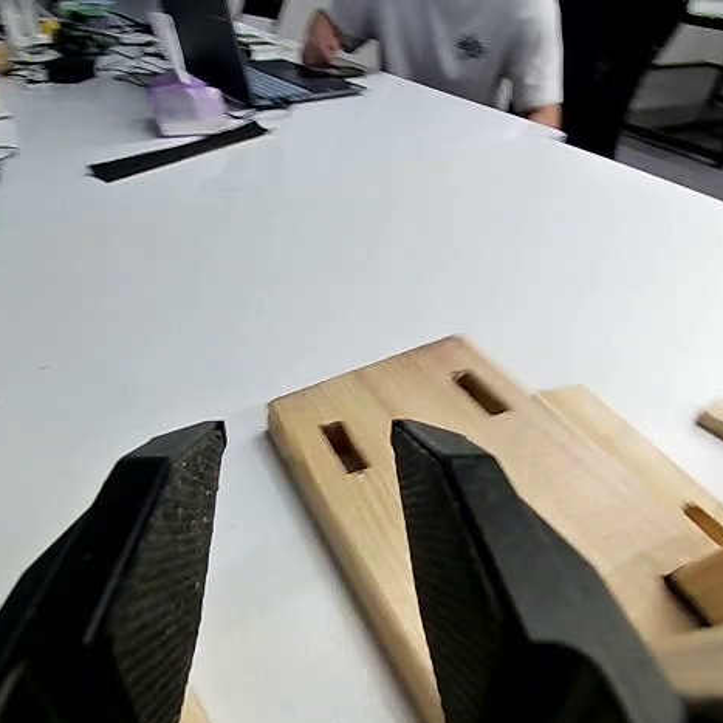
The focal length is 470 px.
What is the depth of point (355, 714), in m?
0.18
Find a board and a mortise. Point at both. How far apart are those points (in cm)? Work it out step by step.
Board: pixel (536, 440), depth ≈ 25.8 cm
Mortise: pixel (468, 380), depth ≈ 29.4 cm
Gap across the image ≈ 4.2 cm
Depth gap = 29.4 - 25.8 = 3.6 cm
Total distance = √(gap across the image² + depth gap²) = √(4.2² + 3.6²) = 5.5 cm
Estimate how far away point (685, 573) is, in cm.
19.8
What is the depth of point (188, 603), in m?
0.07
